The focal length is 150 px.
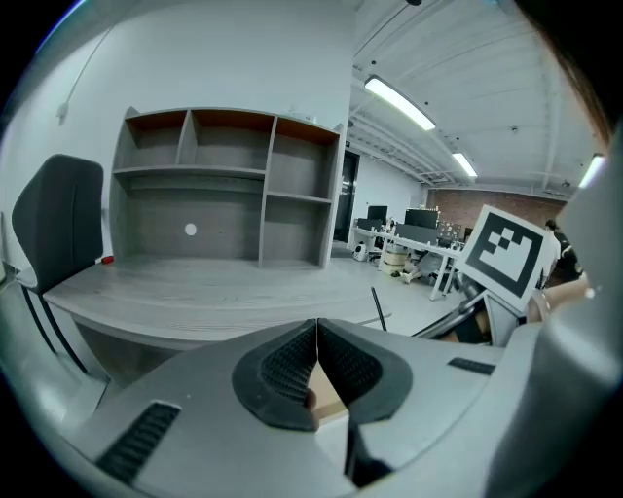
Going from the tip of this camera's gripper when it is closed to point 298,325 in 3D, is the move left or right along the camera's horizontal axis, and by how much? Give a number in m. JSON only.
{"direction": "left", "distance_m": 0.019}

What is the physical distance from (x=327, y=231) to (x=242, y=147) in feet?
1.617

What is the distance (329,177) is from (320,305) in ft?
1.626

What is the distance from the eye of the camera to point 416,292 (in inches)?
77.68

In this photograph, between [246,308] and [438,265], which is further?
[438,265]

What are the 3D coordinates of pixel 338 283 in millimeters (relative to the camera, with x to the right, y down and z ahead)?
(81, 121, 482)

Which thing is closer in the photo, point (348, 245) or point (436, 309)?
point (436, 309)

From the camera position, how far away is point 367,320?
1.000 feet

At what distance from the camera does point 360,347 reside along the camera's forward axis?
0.063 meters

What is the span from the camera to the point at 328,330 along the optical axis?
0.088m

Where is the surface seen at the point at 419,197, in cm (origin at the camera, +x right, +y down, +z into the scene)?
(342.8, -163.2, 407.3)

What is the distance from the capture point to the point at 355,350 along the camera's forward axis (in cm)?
6.4

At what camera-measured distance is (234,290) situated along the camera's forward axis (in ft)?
1.161

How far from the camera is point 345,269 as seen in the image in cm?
263.9

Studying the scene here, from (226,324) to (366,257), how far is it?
3410mm

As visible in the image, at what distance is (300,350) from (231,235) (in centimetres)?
60.1

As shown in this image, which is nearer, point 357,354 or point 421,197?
point 357,354

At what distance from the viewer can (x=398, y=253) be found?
2.589 metres

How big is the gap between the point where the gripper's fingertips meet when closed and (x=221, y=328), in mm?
232

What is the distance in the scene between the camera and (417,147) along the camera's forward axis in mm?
2483

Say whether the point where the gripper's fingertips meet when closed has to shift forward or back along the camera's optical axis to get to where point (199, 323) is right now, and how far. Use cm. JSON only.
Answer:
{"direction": "forward", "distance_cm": 10.7}

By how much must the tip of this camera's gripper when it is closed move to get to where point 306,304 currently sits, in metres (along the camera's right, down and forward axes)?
(-0.027, 0.087, 0.234)

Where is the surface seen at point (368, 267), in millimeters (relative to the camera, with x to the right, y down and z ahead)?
(1132, 424, 2937)

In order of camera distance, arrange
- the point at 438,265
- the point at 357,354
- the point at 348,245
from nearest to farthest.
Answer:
the point at 357,354
the point at 438,265
the point at 348,245

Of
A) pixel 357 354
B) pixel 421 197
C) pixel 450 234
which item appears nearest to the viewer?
pixel 357 354

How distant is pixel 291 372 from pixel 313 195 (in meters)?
0.645

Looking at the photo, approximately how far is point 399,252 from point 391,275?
1.559ft
